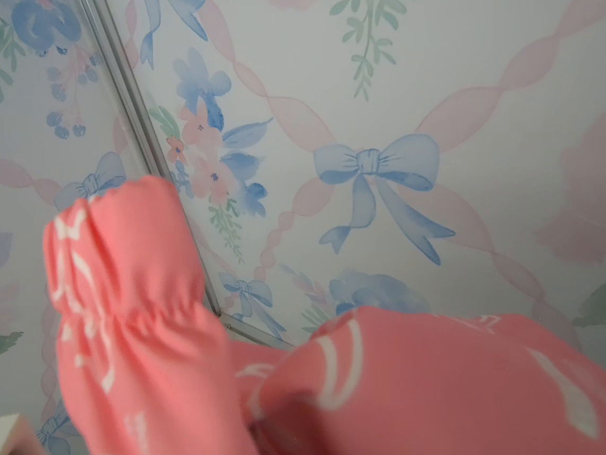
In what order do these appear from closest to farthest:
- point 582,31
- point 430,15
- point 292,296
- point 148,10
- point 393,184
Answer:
point 582,31, point 430,15, point 393,184, point 148,10, point 292,296

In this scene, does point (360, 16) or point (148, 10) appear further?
point (148, 10)

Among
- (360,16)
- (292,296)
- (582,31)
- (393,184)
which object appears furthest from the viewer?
(292,296)

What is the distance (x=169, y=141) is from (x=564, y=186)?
1.724 ft

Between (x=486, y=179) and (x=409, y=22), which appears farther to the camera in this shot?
(x=486, y=179)

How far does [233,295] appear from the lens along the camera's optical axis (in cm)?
76.8

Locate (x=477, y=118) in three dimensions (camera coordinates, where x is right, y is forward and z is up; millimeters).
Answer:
(151, 378, 93)

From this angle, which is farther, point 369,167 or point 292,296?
point 292,296

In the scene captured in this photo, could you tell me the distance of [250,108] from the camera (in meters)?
0.490

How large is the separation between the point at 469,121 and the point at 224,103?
0.984ft

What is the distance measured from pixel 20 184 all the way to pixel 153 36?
0.953 feet

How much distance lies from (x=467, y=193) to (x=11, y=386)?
0.678 meters

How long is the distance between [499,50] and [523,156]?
9.0cm

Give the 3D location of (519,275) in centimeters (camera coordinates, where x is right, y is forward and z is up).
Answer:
(21.2, 43.8, -4.7)

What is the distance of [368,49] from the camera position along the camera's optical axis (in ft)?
1.266

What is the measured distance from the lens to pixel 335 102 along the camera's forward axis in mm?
430

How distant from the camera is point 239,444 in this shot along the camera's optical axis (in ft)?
0.217

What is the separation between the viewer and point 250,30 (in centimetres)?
42.9

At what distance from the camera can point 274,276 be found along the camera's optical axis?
2.149 ft

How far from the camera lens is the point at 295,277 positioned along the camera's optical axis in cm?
62.9

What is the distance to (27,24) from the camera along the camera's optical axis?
43.5 cm

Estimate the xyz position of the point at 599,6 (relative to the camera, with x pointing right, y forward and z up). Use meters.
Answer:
(0.195, 0.309, 0.142)

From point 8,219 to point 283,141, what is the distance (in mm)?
417
